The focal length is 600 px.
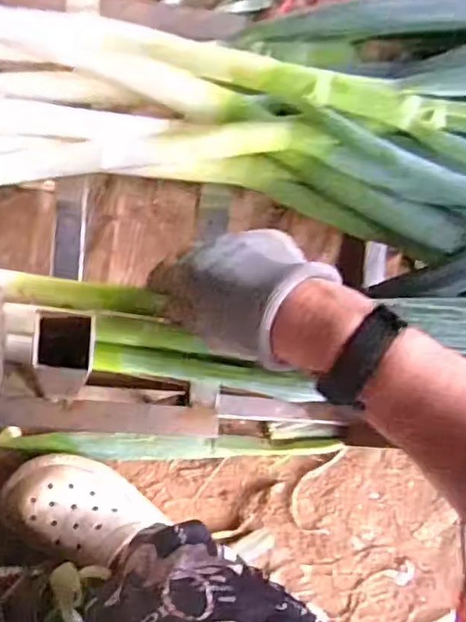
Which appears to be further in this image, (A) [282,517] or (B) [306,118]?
(A) [282,517]

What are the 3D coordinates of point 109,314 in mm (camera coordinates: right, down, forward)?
(-98, 6, 465)

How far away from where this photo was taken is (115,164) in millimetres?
476

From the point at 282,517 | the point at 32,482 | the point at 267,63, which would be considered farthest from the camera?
the point at 282,517

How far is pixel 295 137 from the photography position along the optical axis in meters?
0.49

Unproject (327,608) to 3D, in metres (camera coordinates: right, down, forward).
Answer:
(0.115, 0.368, 0.708)

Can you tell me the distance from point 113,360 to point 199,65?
0.732 ft

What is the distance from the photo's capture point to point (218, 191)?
0.54 meters

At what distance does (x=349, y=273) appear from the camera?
77.1 cm

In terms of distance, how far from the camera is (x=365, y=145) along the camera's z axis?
1.613ft

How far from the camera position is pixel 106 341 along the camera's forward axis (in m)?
0.46

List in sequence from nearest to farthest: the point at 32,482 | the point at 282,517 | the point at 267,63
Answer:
the point at 267,63 < the point at 32,482 < the point at 282,517

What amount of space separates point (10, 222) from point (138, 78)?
0.25 m

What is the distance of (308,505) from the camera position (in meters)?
0.73

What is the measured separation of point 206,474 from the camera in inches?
27.54

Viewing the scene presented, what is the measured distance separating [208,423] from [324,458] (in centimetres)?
28.8

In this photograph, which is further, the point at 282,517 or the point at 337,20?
the point at 282,517

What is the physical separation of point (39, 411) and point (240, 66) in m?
0.29

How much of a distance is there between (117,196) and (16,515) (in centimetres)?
37.3

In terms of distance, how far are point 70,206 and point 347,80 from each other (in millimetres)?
216

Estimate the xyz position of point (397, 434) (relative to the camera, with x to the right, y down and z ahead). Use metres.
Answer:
(0.096, 0.080, 0.379)

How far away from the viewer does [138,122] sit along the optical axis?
1.573ft

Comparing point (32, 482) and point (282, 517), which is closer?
point (32, 482)
